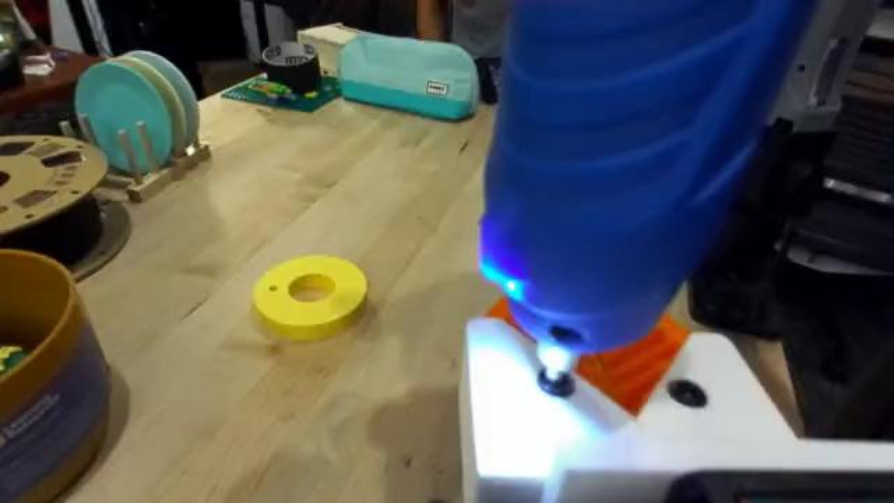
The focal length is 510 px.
In reality, the teal pouch is 4.1 in wide.
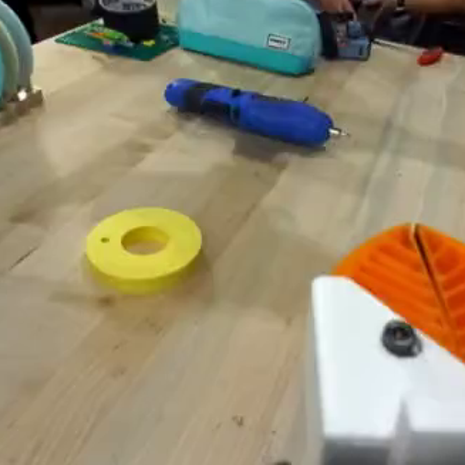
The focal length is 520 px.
In reality, the screwdriver at (283, 118) is 1.7 in wide.
